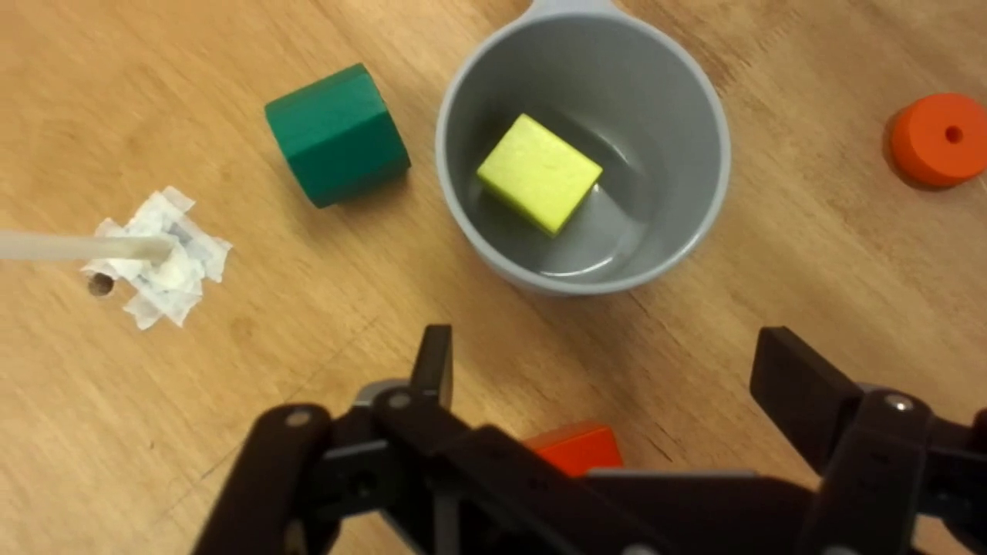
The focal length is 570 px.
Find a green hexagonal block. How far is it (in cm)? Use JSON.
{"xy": [339, 139], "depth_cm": 18.3}
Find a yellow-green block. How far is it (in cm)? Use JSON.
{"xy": [540, 171], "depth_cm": 18.8}
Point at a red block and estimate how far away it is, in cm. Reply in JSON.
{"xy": [581, 449], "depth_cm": 17.7}
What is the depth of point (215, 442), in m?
0.203
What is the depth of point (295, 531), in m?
0.082
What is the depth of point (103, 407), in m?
0.203
